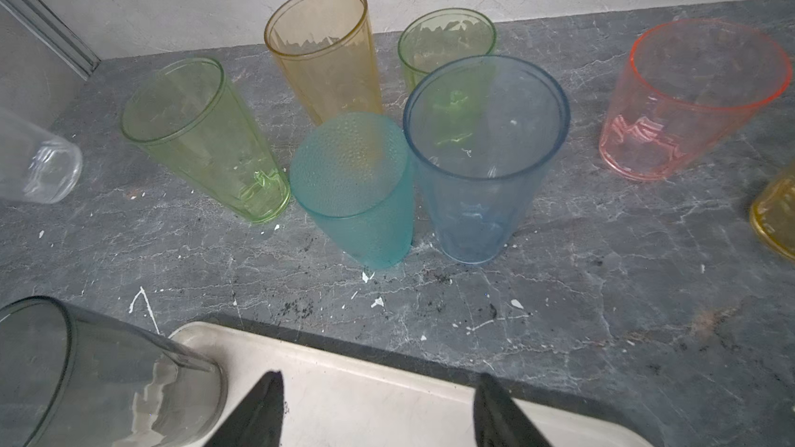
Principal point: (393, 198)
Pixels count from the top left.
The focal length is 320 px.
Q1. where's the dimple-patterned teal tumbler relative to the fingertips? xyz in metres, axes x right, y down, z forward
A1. [-0.015, -0.074, 0.108]

